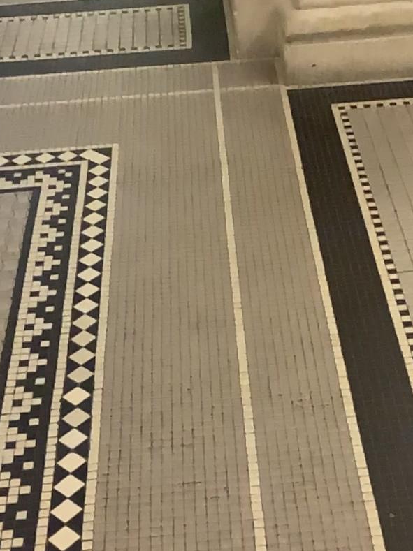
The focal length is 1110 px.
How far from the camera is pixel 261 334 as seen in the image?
2393 millimetres

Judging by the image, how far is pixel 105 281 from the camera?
2.59 m

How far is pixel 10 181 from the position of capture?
3021 millimetres

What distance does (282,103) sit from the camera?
331cm

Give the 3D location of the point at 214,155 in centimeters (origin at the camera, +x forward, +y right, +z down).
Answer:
(307, 2, -33)

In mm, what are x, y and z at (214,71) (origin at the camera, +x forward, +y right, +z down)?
(3499, 27, -641)

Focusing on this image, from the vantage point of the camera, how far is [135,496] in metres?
2.03

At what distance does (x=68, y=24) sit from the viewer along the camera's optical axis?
3903 millimetres

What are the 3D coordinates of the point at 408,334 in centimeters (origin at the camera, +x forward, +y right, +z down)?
(234, 43, 12)

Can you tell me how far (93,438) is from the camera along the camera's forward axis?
217cm

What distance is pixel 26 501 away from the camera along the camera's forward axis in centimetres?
204

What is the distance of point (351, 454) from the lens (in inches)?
81.8
